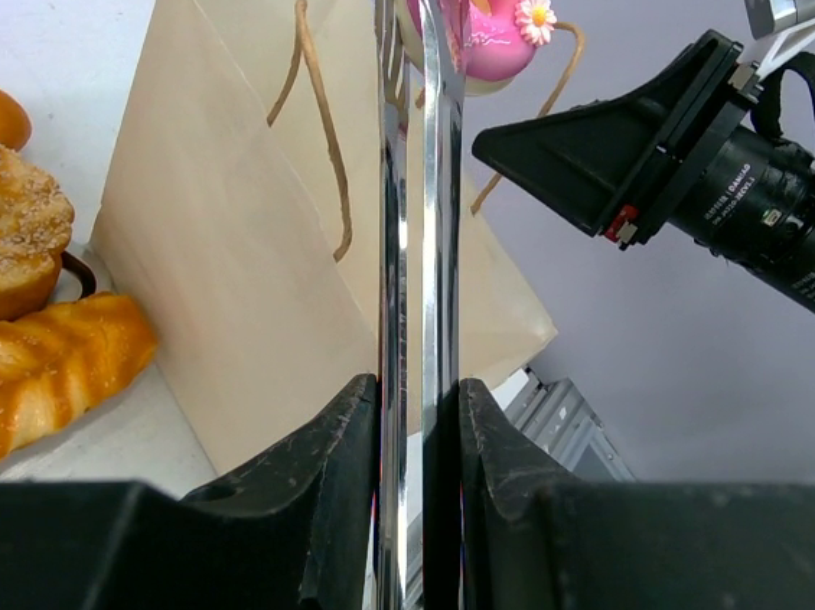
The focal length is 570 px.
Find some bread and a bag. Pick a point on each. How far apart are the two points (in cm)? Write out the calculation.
Bread: at (68, 356), depth ≈ 40.8 cm
Bag: at (218, 228), depth ≈ 34.7 cm
Difference across the image ≈ 15.8 cm
Depth difference = 40.8 - 34.7 = 6.1 cm
Distance = √(difference across the image² + depth difference²) = √(15.8² + 6.1²) = 16.9 cm
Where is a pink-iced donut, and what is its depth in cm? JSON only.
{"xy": [511, 15], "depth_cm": 20.9}
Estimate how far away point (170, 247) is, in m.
0.394
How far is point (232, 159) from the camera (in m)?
0.315
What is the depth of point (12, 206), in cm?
38.4
